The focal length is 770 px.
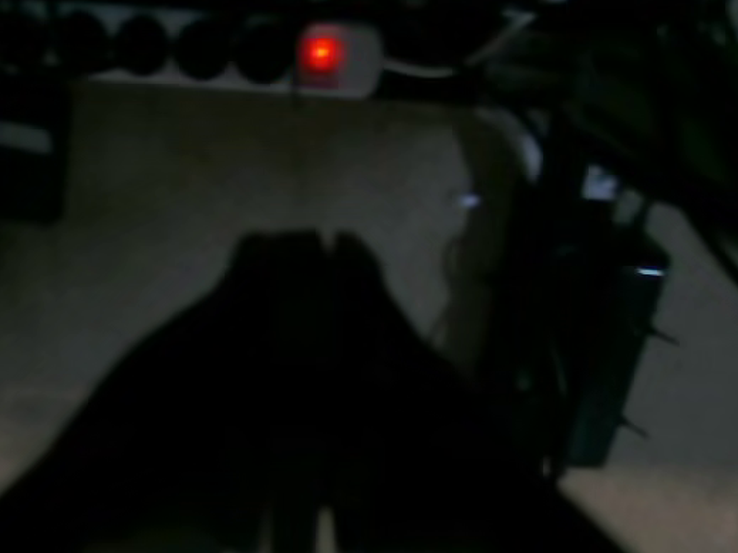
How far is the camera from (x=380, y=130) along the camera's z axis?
0.594m

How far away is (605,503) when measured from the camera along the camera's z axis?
740 millimetres

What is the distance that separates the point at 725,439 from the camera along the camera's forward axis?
719mm

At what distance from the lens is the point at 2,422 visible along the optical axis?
0.694 meters

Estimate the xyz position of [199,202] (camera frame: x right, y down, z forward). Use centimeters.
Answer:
(-13.8, -5.9, 61.5)

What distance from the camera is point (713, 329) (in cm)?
67.5

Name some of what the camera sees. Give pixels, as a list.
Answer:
- power strip (155, 46)
- dim carpeted floor (241, 168)

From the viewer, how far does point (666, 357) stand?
0.684 metres

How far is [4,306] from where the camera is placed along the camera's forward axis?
2.120 ft

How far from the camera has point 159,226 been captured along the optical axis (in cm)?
62.2

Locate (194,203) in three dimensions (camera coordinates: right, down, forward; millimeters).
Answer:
(-142, -58, 615)
